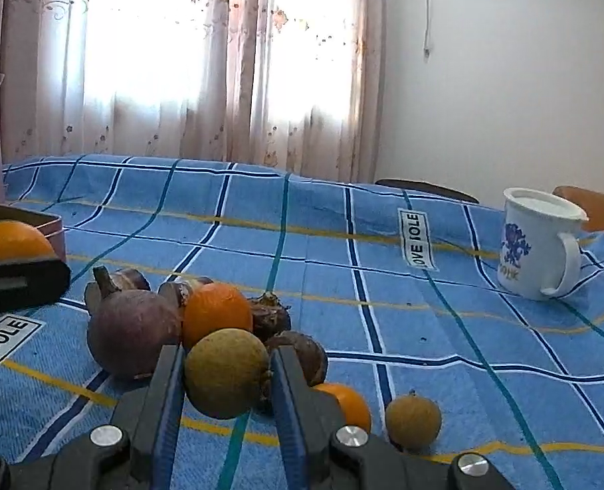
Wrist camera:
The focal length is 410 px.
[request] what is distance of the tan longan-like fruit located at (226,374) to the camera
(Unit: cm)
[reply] 10.5cm
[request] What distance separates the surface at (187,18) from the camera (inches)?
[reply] 51.6in
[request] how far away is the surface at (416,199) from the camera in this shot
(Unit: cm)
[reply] 49.5cm
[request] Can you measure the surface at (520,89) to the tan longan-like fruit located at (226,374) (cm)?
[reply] 257.9cm
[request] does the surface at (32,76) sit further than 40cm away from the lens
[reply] Yes
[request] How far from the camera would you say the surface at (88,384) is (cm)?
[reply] 17.8cm
